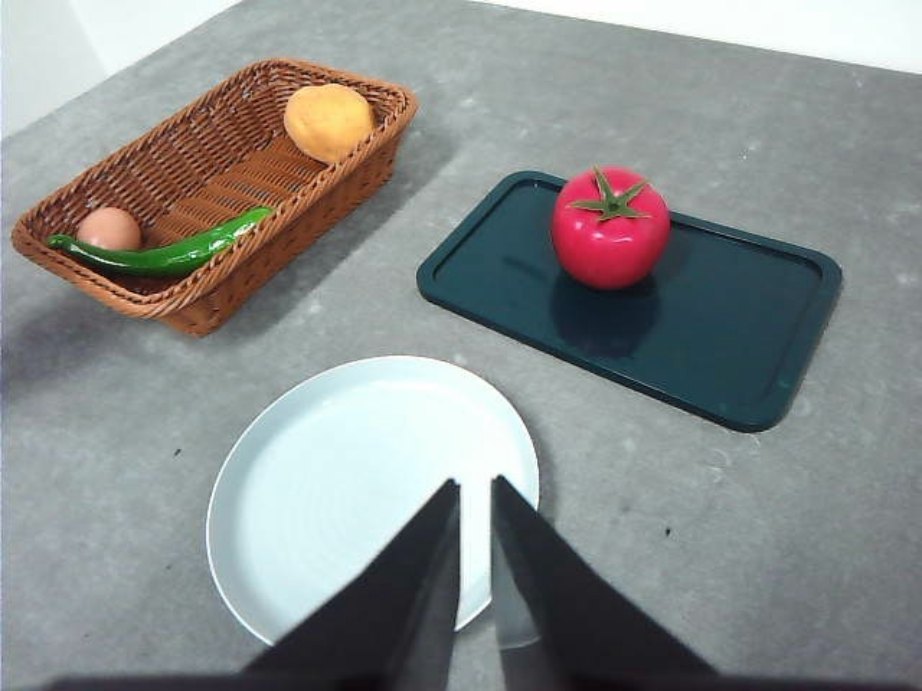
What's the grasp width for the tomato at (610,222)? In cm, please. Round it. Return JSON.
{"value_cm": 8}
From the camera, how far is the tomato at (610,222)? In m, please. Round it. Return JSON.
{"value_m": 0.42}
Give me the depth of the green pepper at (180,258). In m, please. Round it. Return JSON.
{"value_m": 0.48}
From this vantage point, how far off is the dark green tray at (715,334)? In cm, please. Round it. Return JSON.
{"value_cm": 42}
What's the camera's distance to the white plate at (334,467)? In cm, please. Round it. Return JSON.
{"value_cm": 39}
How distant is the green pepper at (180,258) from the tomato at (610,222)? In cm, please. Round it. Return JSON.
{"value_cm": 31}
